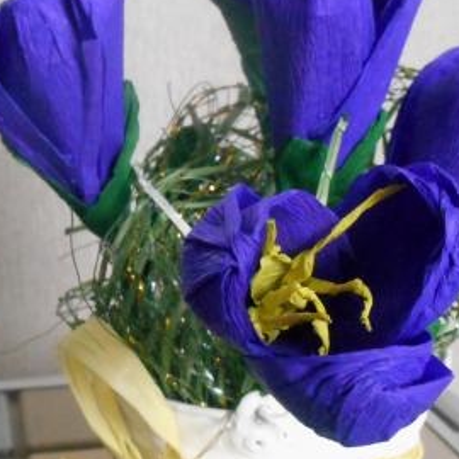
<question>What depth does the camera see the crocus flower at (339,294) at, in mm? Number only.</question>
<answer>219</answer>
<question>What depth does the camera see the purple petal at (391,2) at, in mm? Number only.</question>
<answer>249</answer>
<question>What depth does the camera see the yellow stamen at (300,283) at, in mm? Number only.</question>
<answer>214</answer>
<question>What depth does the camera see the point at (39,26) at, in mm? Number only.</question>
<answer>248</answer>
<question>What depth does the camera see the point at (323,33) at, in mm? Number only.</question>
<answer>238</answer>
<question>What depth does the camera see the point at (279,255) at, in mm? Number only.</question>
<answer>215</answer>
